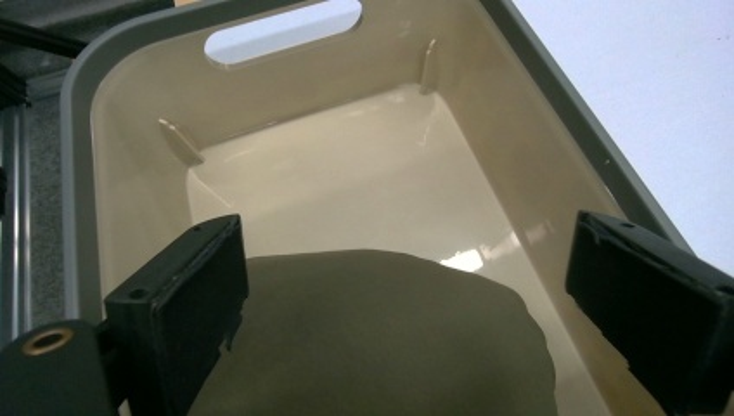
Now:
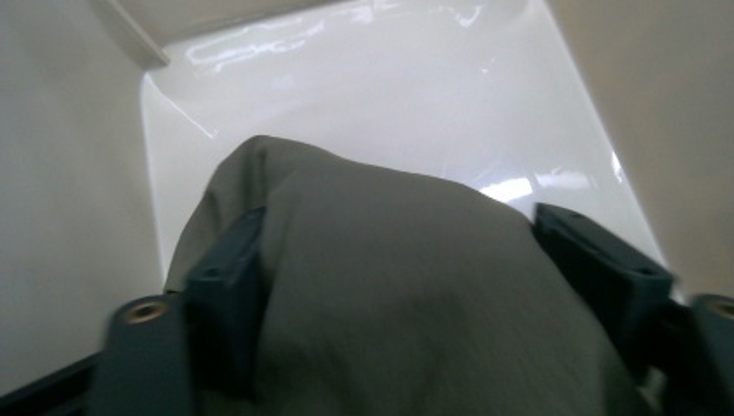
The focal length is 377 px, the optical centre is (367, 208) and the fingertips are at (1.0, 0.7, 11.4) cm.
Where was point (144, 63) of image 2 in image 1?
[189, 162]
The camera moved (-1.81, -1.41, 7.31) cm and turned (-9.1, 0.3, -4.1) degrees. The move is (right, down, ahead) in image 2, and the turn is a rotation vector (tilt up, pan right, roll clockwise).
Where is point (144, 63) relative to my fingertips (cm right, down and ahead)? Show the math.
In image 1: (189, 162)
Lens distortion: small
Corrected for the turn = (189, 162) rotated by (9.1, -0.3, 4.1) degrees = (186, 86)
Parallax in x = 186 - 144 = 42 px
Pixels from centre = 186 - 367 = -181 px
Depth = (focal length * move right - pixels from centre * move ahead) / parallax = (377 * (-1.81) - (-181) * 7.31) / 42 = (-682.37 - (-1323.11)) / 42 = 640.74 / 42 = 15.3 cm
Right of the camera = (x - centre x) * depth / focal length = (144 - 367) * 15.3 / 377 = -9.1 cm
Down from the camera = (y - centre y) * depth / focal length = (63 - 208) * 15.3 / 377 = -5.9 cm
Offset = (right, down, depth) - fingertips = (-9.1, -5.9, 15.3) - (1.0, 0.7, 11.4) = (-10.1, -6.6, 3.9) cm
Is that point where the fingertips would close? no
